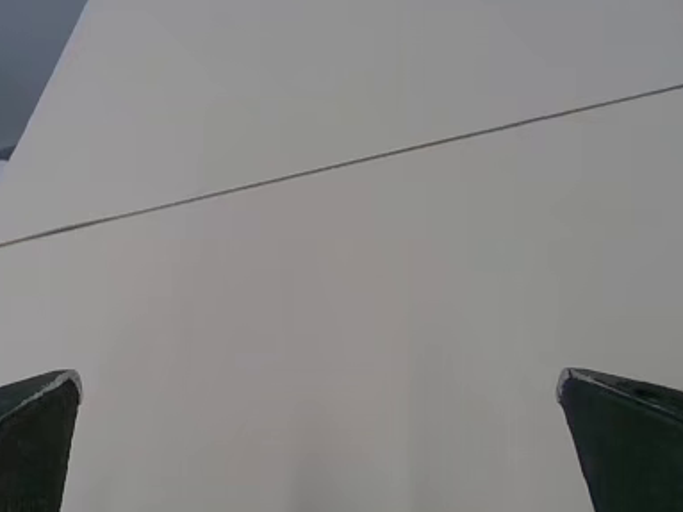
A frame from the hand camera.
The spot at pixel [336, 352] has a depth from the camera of twenty centimetres.
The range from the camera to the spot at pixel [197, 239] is twenty-six centimetres.
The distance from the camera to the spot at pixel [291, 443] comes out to eighteen centimetres.
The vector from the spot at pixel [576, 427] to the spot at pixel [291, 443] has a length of ten centimetres.
